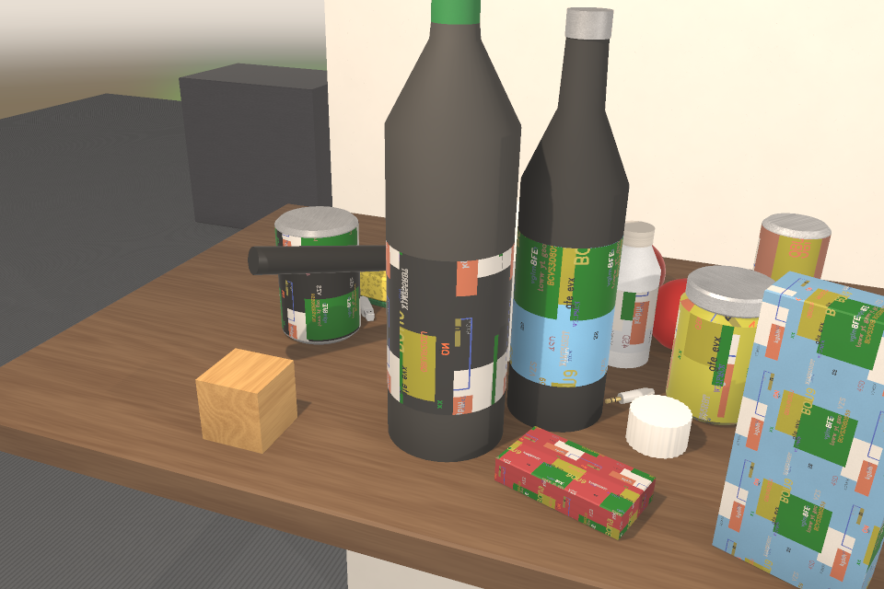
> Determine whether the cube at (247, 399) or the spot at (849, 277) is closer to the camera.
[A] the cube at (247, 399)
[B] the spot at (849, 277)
A
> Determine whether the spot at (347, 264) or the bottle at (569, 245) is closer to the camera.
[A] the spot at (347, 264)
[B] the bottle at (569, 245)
B
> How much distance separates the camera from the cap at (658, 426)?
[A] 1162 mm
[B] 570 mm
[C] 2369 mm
B
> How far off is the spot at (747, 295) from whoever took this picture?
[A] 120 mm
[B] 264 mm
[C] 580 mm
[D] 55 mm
C
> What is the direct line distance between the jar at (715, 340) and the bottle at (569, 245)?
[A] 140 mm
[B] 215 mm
A
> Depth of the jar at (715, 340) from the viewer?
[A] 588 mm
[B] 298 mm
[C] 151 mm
A
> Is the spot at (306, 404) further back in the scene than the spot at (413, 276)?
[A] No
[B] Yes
B
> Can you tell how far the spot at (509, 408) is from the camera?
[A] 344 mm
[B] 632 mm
B
